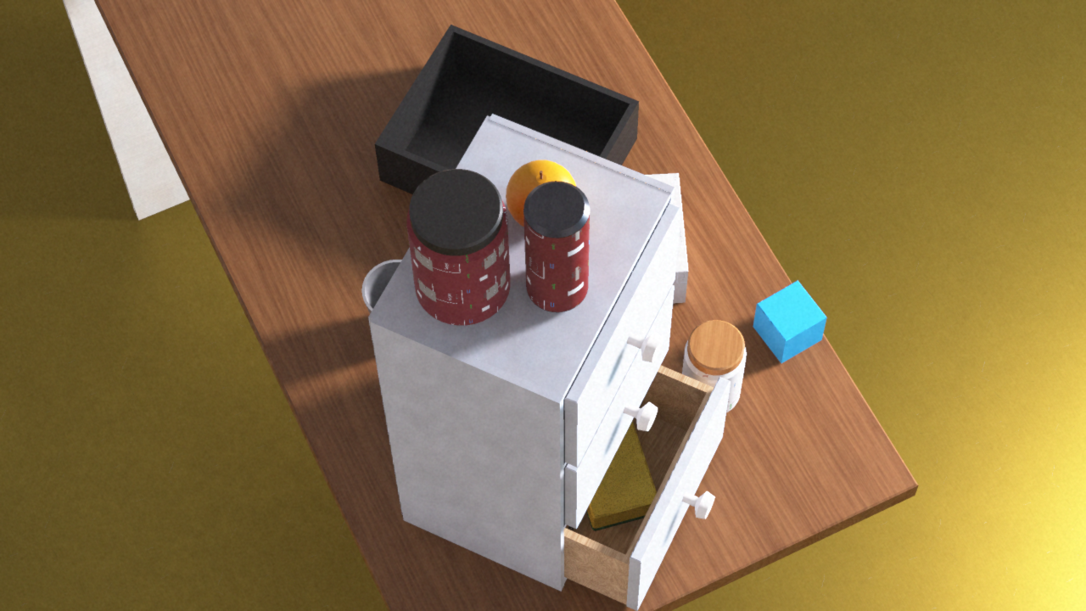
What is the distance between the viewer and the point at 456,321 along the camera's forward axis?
1822 mm

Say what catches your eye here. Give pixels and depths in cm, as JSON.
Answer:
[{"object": "can", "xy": [556, 245], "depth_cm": 173.6}]

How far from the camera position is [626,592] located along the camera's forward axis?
213.5 cm

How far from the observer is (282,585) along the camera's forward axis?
124.08 inches

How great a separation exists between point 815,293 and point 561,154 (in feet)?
4.98

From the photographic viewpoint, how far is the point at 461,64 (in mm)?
2467

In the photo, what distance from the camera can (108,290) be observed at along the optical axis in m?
3.39

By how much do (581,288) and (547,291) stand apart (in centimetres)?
3.2

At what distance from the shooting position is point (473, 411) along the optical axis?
1.90m

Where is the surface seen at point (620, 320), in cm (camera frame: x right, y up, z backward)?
(6.6, -1.3, -184.7)

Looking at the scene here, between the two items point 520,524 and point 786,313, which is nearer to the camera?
point 520,524

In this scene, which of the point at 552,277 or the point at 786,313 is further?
the point at 786,313

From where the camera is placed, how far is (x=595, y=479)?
2.04 metres

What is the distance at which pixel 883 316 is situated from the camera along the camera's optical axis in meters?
3.35

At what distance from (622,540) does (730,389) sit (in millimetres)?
190

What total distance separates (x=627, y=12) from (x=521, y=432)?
72.99 inches

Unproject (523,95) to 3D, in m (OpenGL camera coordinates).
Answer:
(-0.022, 0.238, -2.458)

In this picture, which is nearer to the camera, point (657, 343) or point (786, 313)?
point (657, 343)
